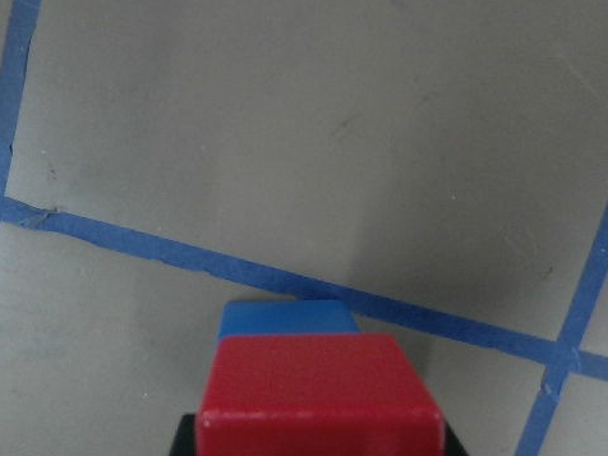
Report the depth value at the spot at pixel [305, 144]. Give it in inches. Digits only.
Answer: 9.0
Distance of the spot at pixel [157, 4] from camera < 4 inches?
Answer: No.
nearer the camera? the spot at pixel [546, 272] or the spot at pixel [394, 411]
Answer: spot at pixel [394, 411]
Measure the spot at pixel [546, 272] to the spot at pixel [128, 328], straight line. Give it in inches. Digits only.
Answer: 6.6
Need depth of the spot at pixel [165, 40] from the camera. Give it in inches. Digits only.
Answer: 8.5
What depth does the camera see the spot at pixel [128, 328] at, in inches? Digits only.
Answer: 9.2
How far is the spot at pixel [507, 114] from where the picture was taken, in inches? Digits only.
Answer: 9.1
